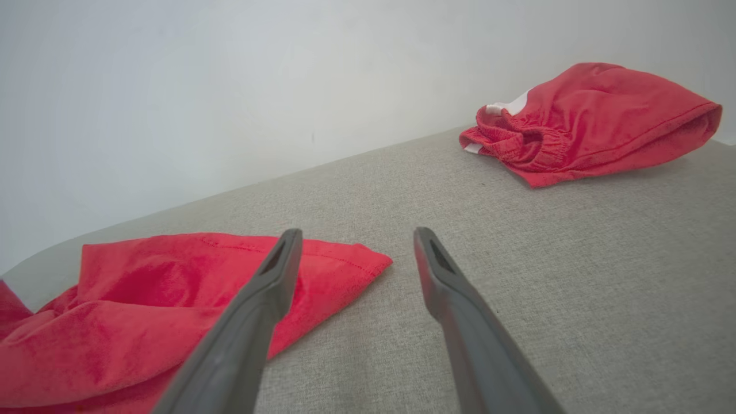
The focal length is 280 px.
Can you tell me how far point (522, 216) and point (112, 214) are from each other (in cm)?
79.5

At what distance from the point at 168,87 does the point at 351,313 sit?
0.54m

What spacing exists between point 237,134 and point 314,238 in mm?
387

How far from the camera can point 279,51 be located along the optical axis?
1.537 ft

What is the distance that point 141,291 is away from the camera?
203 mm

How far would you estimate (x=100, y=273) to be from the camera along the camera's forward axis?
0.20 meters

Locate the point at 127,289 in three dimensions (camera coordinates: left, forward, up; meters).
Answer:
(0.175, 0.198, -0.060)

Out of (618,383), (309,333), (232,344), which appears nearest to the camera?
(232,344)

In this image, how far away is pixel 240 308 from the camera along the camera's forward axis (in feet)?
0.23

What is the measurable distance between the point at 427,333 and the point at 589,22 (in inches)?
23.78

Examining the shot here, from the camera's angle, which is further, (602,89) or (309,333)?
(602,89)

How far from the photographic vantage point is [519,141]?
0.25 meters

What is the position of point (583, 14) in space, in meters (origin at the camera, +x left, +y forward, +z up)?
(-0.368, 0.457, 0.328)

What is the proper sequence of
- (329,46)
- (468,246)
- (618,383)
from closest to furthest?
(618,383) → (468,246) → (329,46)

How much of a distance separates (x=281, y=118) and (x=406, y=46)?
25.8 cm

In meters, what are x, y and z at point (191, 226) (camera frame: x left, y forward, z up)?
(0.210, 0.332, -0.024)

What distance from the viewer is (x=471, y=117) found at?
0.54m

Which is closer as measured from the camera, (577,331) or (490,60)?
(577,331)

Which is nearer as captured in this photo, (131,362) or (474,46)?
(131,362)

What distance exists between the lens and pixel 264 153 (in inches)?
22.03

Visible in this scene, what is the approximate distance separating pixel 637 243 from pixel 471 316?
0.18 metres

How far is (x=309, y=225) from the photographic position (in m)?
0.27

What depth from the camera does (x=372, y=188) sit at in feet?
0.99
